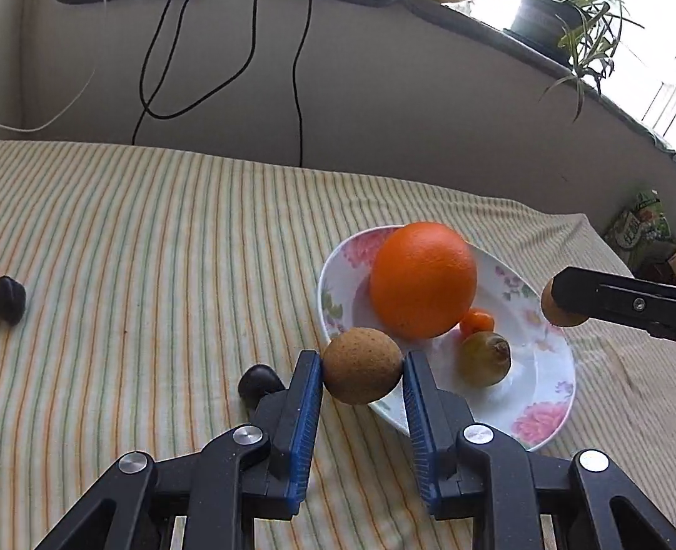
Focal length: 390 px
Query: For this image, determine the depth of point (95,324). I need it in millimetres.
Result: Point (95,324) appears at a camera distance of 183 mm.
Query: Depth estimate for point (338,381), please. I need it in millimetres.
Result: Point (338,381) lies at roughly 112 mm from the camera.
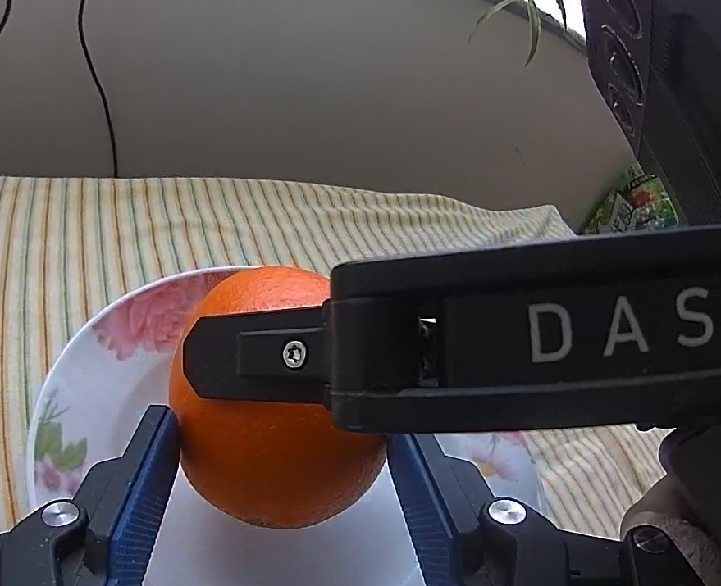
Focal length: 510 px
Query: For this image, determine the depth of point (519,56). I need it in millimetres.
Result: Point (519,56) appears at a camera distance of 521 mm.
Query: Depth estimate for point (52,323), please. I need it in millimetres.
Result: Point (52,323) lies at roughly 180 mm from the camera.
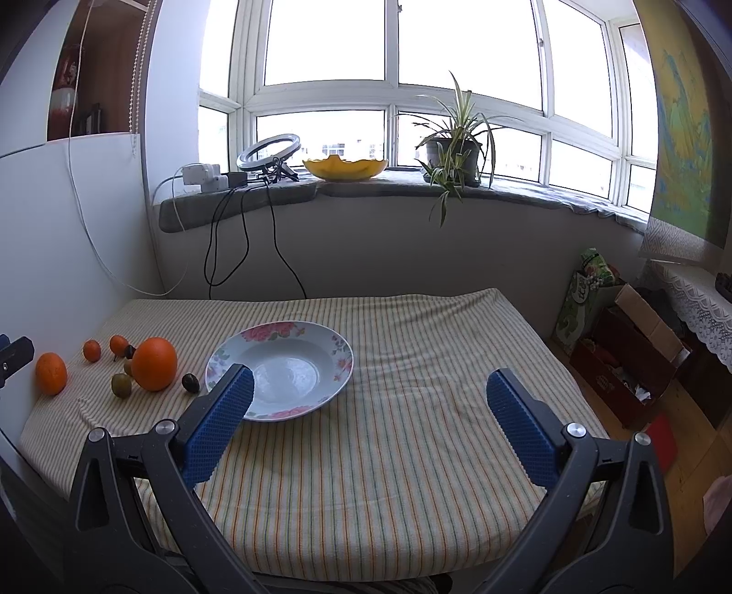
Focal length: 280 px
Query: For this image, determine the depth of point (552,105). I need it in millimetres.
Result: Point (552,105) appears at a camera distance of 1065 mm.
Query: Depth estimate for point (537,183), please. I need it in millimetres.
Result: Point (537,183) lies at roughly 1284 mm from the camera.
